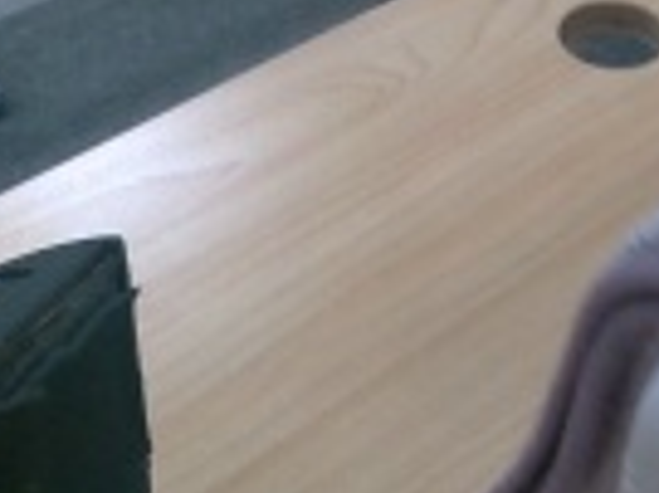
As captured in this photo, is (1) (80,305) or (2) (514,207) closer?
(1) (80,305)

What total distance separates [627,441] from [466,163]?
0.255 metres

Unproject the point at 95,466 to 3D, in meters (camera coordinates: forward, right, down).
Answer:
(0.094, -0.020, 0.019)

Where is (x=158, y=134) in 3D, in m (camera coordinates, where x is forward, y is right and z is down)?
(0.453, -0.067, -0.045)

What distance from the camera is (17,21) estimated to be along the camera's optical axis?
5.221ft

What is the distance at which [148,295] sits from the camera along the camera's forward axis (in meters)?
0.393

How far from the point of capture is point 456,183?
1.364 ft

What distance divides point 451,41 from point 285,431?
0.689 feet

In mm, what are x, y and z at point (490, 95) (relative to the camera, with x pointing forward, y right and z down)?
(448, 69, -64)

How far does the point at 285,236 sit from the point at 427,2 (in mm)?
155

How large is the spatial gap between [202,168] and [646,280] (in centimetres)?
29.3

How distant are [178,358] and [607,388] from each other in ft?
0.718

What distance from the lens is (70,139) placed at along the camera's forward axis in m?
1.418

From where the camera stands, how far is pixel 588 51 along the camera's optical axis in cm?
46.7

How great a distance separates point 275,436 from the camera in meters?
0.346

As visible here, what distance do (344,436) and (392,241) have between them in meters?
0.086

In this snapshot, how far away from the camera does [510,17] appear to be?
1.584 feet

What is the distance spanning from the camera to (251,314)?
38.2cm

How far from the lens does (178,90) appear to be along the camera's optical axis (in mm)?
1466
